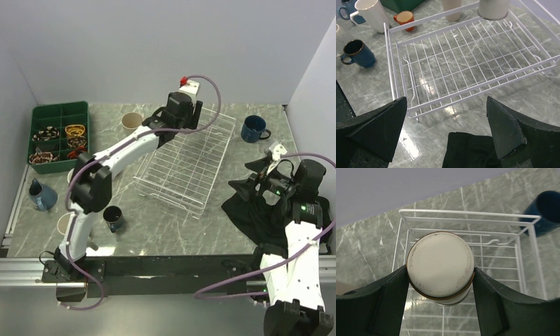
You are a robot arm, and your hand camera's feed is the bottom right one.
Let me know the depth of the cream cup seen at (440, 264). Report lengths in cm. About 13.1 cm.
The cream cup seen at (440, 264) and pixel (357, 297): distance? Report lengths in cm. Around 7.6 cm.
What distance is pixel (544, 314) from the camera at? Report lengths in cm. About 4.2 cm.
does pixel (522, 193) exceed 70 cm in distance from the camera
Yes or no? no
